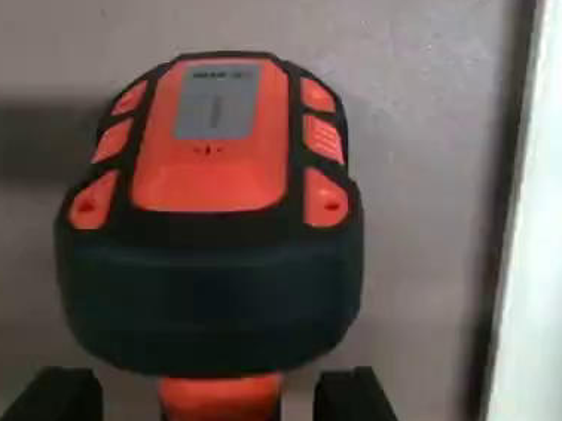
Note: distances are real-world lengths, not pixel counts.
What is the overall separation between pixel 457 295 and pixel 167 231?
0.132 meters

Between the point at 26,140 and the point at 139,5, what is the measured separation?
61 millimetres

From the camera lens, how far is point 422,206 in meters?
0.202

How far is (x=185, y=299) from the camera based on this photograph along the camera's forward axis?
106 millimetres

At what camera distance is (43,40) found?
7.38 inches

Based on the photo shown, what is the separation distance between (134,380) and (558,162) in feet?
0.552

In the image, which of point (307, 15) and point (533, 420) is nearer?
point (307, 15)

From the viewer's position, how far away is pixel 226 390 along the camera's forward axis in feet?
0.405

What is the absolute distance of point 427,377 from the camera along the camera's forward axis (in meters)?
0.214

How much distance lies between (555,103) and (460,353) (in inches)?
3.65

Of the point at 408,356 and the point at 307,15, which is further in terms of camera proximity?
the point at 408,356

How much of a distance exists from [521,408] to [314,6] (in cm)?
16.1

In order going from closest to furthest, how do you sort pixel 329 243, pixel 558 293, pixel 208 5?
pixel 329 243 → pixel 208 5 → pixel 558 293

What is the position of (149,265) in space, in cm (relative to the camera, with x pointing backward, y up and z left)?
(-10.5, -1.0, 2.4)

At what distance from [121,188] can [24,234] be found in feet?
0.326

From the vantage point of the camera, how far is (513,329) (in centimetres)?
21.0

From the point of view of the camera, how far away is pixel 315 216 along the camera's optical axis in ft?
0.374

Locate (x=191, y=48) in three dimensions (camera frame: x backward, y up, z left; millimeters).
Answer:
(-190, 54, 30)

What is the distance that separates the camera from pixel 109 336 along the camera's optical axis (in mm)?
110

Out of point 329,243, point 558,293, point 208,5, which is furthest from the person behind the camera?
point 558,293

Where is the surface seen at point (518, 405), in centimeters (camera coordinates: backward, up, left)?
(-21.5, -7.1, -8.6)

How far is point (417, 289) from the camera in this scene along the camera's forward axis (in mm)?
207
